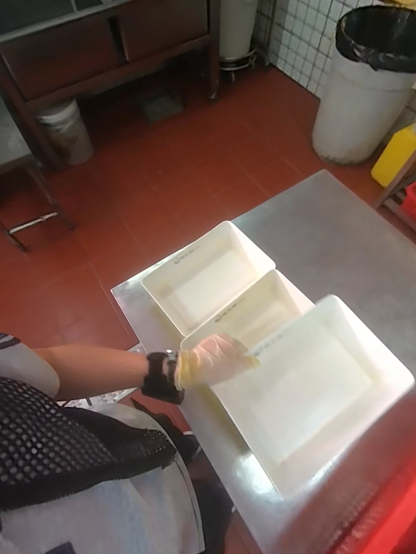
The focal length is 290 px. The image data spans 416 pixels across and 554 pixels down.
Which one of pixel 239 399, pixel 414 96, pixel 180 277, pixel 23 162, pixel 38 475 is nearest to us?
pixel 38 475

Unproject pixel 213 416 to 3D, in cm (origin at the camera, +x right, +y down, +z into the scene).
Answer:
(1.2, 32.5, 67.0)

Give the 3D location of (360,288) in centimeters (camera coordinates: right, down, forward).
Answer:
(41.1, 3.2, 77.5)

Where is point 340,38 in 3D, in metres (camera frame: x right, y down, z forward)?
(0.663, -1.195, 1.442)

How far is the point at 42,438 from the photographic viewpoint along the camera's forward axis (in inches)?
9.71

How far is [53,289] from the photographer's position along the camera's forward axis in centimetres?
188.6

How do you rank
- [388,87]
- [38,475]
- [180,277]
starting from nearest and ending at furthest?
[38,475], [180,277], [388,87]

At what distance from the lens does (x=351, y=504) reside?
0.567m

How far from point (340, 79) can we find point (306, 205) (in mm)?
1217

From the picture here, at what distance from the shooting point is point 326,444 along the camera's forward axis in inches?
18.60

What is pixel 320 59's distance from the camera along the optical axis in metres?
2.252

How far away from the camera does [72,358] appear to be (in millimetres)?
438

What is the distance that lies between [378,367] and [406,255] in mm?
484

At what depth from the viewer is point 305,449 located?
0.475 metres

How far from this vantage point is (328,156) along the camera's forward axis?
199.0 centimetres

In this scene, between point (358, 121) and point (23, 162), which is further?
point (358, 121)

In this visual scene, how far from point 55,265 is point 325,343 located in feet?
5.793

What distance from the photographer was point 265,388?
534 mm

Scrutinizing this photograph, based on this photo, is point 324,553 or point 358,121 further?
point 358,121

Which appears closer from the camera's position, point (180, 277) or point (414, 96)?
point (180, 277)

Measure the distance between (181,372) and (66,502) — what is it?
219 mm

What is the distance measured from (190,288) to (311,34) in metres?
2.478

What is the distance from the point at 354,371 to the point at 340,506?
29.3cm
